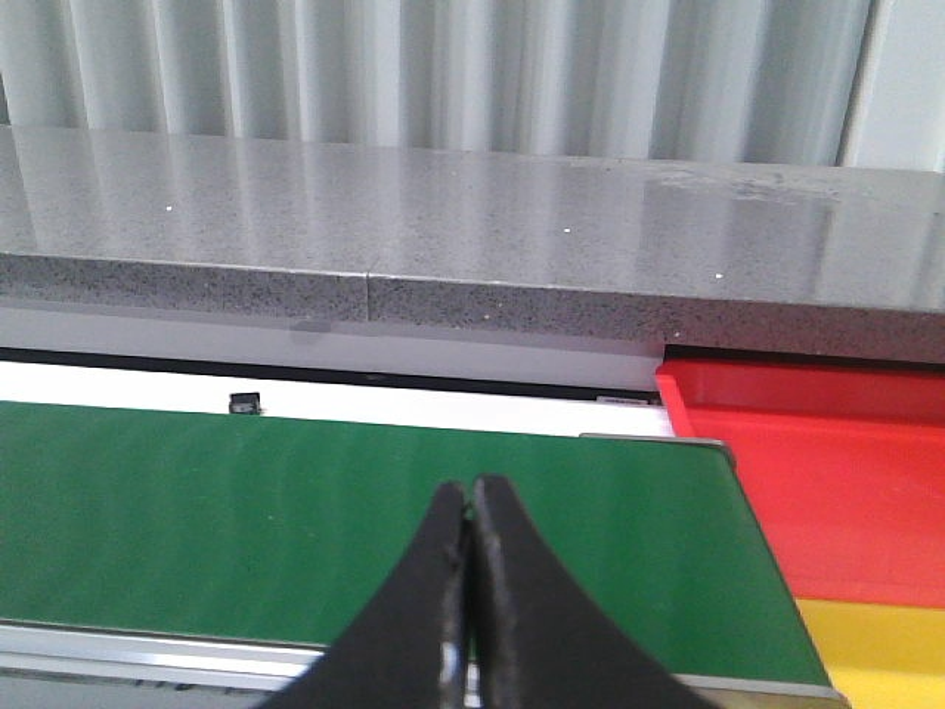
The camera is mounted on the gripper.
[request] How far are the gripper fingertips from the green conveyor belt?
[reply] 0.220 metres
